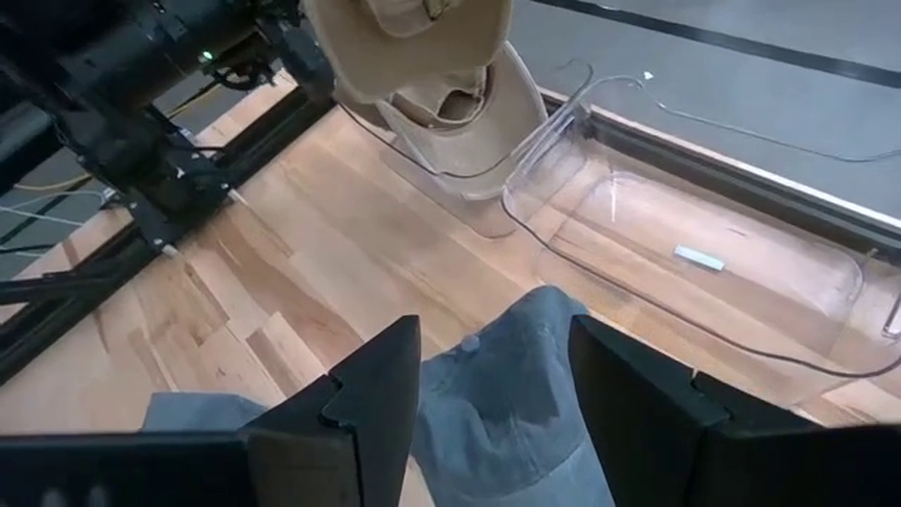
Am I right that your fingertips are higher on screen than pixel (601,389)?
Yes

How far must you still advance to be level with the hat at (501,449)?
Approximately 5.6 inches

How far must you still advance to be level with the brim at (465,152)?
Approximately 14.9 inches

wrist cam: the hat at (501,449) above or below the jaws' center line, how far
6.7 inches down

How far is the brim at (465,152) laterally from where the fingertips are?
0.2 inches left

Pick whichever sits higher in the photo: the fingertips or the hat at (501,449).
The fingertips

